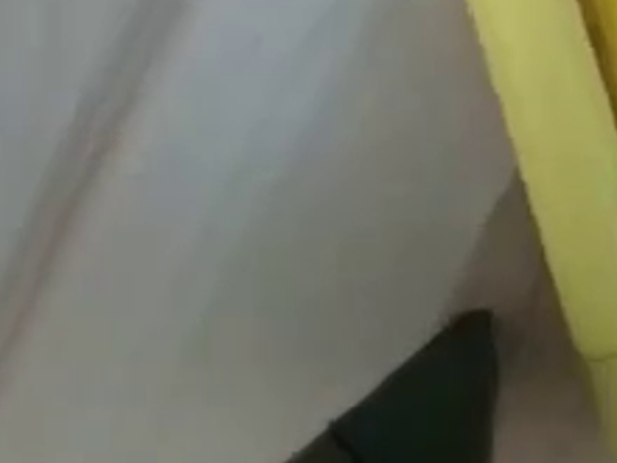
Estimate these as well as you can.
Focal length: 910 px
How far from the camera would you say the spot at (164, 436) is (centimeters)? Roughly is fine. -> about 12 cm
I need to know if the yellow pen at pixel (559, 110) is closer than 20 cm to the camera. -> yes
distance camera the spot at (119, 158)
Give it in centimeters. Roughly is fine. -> about 11 cm
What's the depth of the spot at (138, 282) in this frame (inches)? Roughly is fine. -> about 5 in
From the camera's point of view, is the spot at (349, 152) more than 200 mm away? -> no
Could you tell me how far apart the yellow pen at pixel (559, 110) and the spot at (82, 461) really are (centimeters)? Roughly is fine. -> about 7 cm
